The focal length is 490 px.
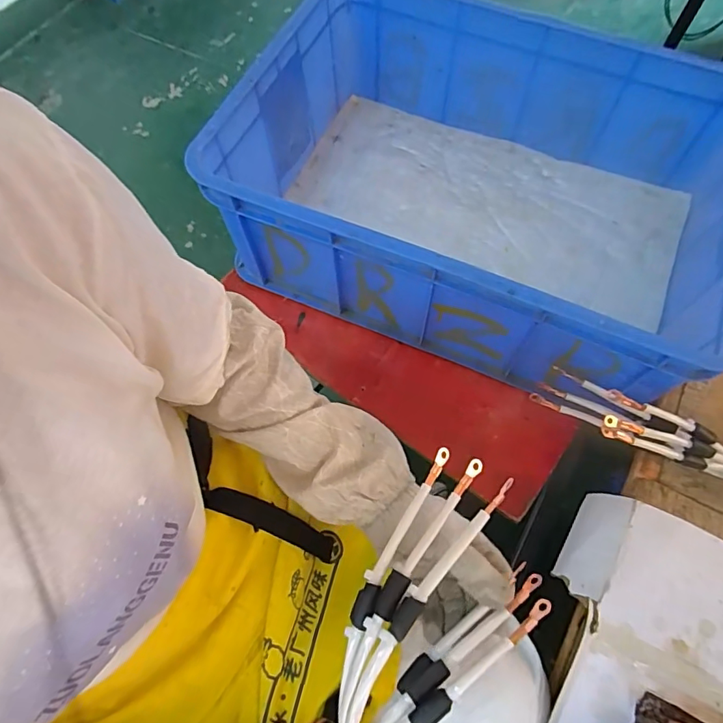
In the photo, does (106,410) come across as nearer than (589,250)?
Yes

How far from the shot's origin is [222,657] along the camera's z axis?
1.279ft

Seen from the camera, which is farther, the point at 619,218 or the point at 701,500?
the point at 619,218

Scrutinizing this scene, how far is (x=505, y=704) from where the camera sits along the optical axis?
376 mm

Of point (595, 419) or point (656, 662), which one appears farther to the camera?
point (595, 419)

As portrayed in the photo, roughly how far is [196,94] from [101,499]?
2156mm

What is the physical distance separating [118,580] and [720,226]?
71.2 centimetres

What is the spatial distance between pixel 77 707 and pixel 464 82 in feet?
2.85

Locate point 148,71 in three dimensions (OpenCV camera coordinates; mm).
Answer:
(-850, -1159, 2027)

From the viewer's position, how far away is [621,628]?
443mm

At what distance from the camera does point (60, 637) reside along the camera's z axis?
0.23m

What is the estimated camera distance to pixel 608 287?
0.66 m

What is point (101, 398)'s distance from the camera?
0.24m

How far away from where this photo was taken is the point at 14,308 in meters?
0.20

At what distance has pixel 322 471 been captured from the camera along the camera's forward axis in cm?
39.8

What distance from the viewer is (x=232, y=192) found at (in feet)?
1.72

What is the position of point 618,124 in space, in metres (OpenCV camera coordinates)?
(0.368, -0.338, 0.703)

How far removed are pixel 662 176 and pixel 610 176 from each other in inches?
2.74

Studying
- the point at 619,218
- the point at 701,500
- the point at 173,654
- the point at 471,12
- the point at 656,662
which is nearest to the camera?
the point at 173,654

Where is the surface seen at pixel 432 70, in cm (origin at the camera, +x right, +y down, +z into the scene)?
(10.9, -44.1, 75.8)

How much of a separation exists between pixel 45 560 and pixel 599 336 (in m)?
0.47

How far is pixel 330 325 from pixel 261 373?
26.7cm

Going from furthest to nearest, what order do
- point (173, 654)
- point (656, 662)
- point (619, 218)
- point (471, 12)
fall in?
point (619, 218) → point (471, 12) → point (656, 662) → point (173, 654)
